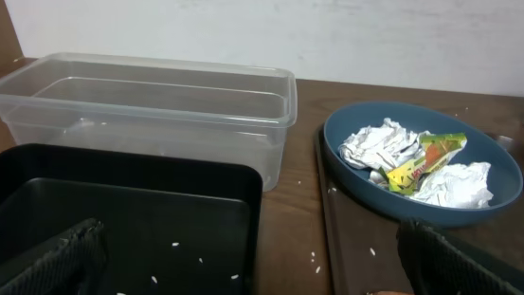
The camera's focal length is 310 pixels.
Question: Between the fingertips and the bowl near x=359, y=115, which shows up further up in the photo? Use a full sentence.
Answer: In the photo, the bowl near x=359, y=115 appears further up.

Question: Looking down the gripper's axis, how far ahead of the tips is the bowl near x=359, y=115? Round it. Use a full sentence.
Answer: Along the tool axis, the bowl near x=359, y=115 sits beyond the tool tip by 12 inches.

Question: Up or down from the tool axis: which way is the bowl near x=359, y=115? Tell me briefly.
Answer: You'd move down.

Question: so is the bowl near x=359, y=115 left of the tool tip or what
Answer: No

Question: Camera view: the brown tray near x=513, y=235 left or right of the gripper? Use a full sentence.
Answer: In this image, the brown tray near x=513, y=235 sits on the gripper's right.

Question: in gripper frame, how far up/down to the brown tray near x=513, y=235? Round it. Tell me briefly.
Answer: Move the gripper 6 inches down.

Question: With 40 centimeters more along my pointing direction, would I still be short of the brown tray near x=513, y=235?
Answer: No

